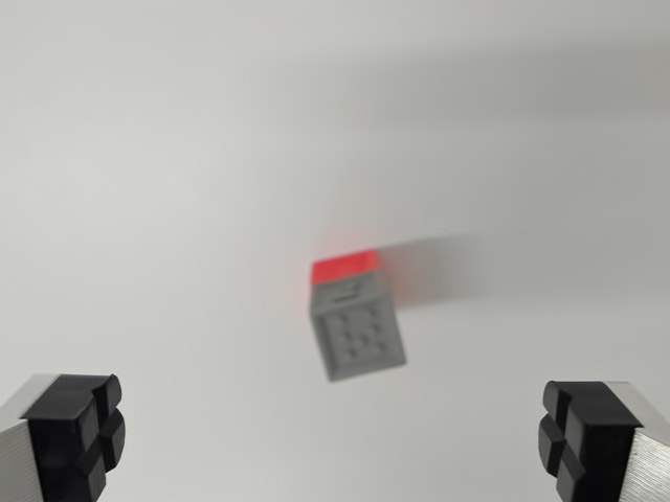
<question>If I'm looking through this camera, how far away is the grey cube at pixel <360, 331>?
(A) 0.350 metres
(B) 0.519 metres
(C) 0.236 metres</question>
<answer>(A) 0.350 metres</answer>
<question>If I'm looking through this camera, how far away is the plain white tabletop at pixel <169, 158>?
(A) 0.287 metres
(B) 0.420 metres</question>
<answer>(B) 0.420 metres</answer>
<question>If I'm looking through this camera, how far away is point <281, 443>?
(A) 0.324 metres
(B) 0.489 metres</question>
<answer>(B) 0.489 metres</answer>
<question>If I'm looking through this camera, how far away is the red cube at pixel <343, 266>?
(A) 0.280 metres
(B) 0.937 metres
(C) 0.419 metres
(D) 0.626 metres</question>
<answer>(C) 0.419 metres</answer>
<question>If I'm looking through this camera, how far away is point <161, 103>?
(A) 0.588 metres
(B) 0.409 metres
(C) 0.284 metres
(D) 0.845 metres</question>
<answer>(B) 0.409 metres</answer>
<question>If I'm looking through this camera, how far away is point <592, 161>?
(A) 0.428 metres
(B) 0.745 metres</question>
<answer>(A) 0.428 metres</answer>
